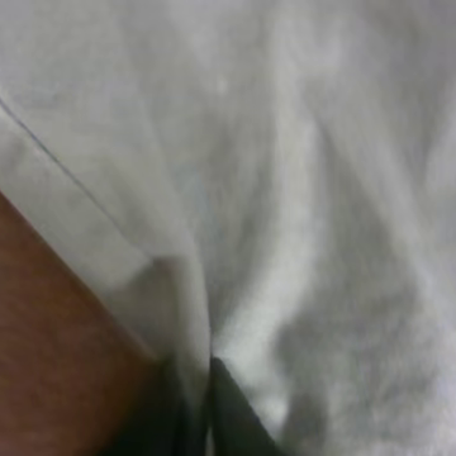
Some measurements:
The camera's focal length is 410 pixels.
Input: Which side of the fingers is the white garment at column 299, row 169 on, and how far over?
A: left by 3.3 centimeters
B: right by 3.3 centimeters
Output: B
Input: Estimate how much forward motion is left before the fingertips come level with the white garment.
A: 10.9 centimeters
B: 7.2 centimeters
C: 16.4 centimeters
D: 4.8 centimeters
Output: D
